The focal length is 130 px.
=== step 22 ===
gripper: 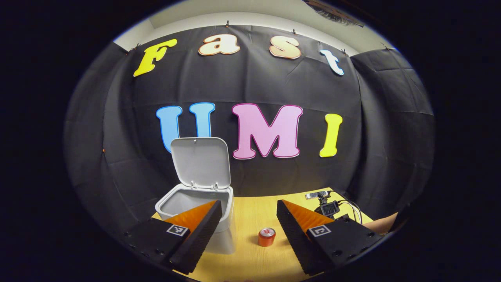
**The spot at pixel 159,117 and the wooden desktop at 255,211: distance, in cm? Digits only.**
79.0

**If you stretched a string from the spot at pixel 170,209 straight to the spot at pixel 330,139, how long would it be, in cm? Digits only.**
87.0

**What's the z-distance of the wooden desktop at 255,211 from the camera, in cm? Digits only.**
60.0

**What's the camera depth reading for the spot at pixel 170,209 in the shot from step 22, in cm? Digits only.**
29.2

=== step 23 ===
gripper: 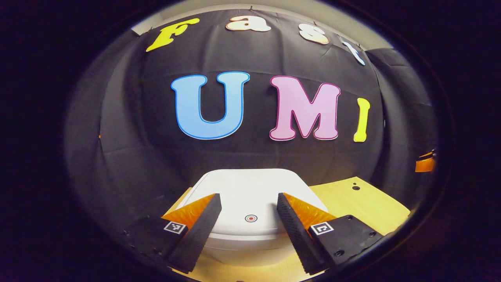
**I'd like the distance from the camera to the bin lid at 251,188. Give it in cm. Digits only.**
20.8

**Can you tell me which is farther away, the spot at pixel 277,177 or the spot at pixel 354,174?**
spot at pixel 354,174

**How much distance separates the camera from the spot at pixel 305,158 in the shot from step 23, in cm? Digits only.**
56.3

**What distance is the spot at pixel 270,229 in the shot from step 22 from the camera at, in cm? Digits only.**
35.3

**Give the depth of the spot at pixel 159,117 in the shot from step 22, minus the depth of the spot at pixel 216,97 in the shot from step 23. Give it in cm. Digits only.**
9.0

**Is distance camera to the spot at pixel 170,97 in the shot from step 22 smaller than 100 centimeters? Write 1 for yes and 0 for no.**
1

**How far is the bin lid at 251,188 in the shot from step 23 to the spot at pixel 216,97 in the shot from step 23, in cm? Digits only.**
40.8

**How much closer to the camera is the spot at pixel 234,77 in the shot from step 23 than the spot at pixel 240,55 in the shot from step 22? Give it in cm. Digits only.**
7.3

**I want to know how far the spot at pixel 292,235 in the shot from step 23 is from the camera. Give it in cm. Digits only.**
7.4

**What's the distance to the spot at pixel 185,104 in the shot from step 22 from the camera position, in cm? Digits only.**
54.7

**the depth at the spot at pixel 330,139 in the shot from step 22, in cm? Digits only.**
65.5

